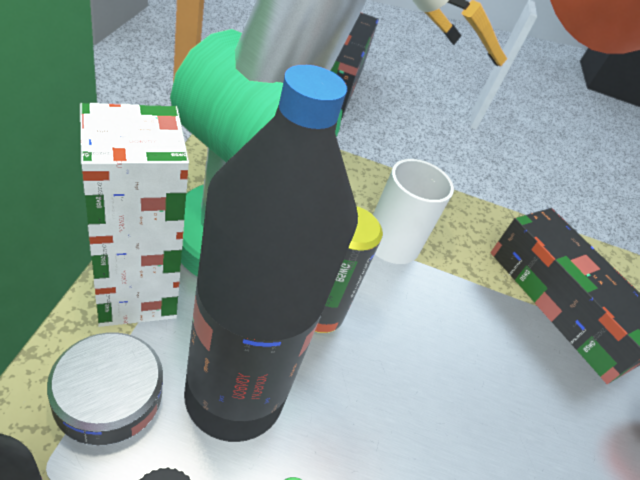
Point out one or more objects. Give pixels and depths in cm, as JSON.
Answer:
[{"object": "box", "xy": [134, 208], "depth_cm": 38.8}, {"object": "mug", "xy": [410, 211], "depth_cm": 56.8}]

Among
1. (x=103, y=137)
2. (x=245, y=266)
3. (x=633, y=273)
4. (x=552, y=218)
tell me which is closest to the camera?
(x=245, y=266)

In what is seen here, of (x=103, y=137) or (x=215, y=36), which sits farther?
(x=215, y=36)

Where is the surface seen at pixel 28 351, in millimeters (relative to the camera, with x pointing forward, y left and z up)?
(452, 248, -95)

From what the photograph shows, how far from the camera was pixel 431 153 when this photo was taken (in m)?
2.316

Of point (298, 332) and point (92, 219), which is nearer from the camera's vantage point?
point (298, 332)

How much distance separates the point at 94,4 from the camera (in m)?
2.150

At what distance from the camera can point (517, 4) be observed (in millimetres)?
3416

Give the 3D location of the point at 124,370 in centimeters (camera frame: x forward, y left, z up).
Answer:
(42.1, 15.5, -10.4)

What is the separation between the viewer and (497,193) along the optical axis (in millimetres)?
2227

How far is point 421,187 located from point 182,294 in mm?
297

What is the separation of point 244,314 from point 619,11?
0.883 ft

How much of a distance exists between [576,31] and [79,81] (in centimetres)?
66.9

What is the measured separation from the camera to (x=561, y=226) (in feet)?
2.112

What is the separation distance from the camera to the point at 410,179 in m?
0.620

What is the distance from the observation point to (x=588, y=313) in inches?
22.68

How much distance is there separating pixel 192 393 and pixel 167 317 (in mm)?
105

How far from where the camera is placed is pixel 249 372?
35.7cm
